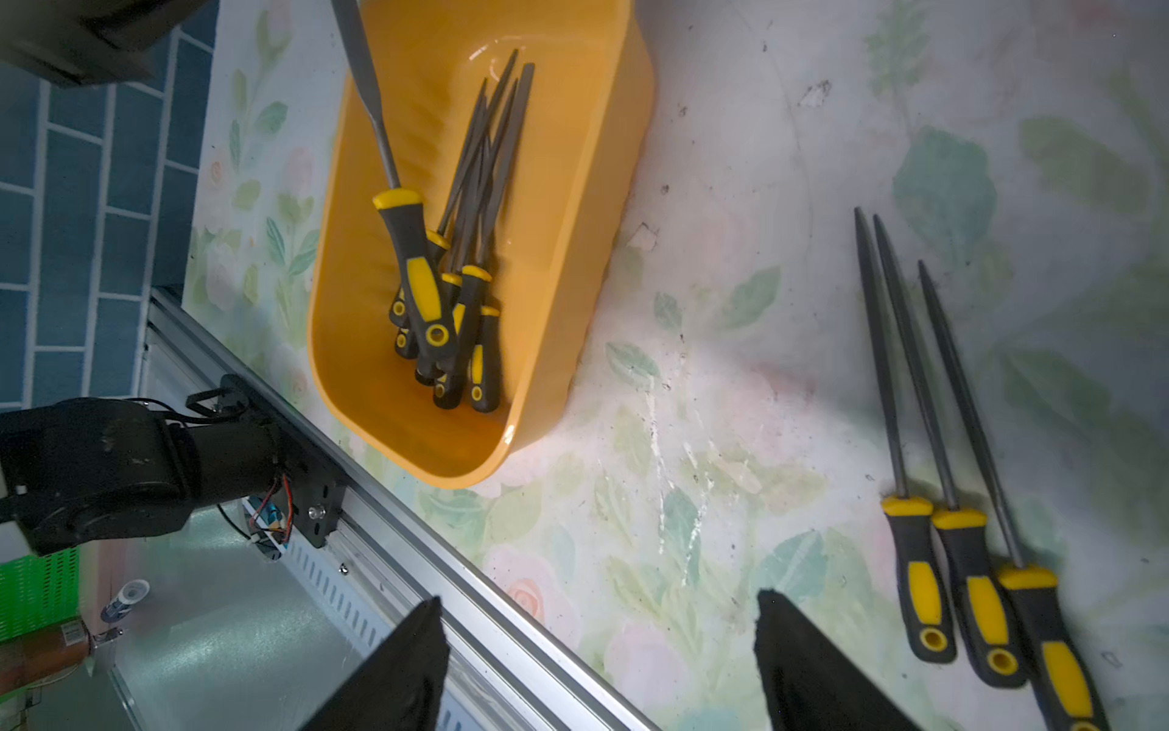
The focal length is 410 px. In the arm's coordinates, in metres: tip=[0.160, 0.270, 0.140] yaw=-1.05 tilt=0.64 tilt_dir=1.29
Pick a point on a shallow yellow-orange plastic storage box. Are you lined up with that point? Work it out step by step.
Shallow yellow-orange plastic storage box: pixel (440, 44)
Where the gripper would land if lowered straight down: (705, 476)
Error right in the image ~ -0.142 m
Error up in the image ~ 0.223 m
Image right, in the arm's axes = (cos(yaw), sin(yaw)) = (cos(-1.05), sin(-1.05)) = (0.498, -0.867)
Image up, in the arm's axes = (-sin(yaw), cos(yaw)) = (0.867, 0.498)
Move = error right * image right + error up * image up = -0.142 * (0.498, -0.867) + 0.223 * (0.867, 0.498) = (0.123, 0.234) m
Target = tip + move = (0.160, 0.270) + (0.123, 0.234) = (0.283, 0.504) m
Distance to move = sqrt(0.123**2 + 0.234**2) = 0.264 m
Lined up (within 0.02 m)? 0.264 >= 0.02, so no
